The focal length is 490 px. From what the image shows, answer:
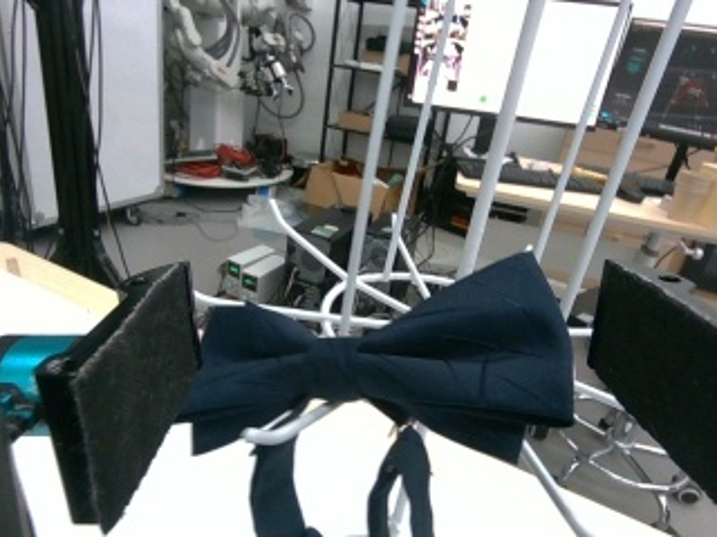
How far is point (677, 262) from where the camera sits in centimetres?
208.4

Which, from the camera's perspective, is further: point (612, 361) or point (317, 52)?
point (317, 52)

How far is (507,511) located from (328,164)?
2.587m

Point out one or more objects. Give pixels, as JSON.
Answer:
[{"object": "navy fabric bow tie", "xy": [395, 359]}]

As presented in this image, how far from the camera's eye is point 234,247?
7.697ft

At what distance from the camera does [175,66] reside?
8.804ft

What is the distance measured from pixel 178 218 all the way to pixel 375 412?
7.798ft

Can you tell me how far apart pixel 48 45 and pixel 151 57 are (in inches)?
46.55

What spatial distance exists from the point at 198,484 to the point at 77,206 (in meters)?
1.218

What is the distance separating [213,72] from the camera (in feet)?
8.692

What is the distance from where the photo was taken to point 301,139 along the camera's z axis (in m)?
3.480

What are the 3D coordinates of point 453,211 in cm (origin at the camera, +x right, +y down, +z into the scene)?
(55.4, -33.5, 287.1)

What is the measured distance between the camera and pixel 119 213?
8.213 feet

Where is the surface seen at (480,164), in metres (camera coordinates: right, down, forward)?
(0.374, -0.321, 1.509)

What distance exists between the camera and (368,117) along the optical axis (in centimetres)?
300.1

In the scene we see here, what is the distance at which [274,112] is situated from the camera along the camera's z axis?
346.7 cm

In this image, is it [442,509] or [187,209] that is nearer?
[442,509]

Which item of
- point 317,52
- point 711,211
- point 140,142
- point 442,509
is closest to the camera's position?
point 442,509
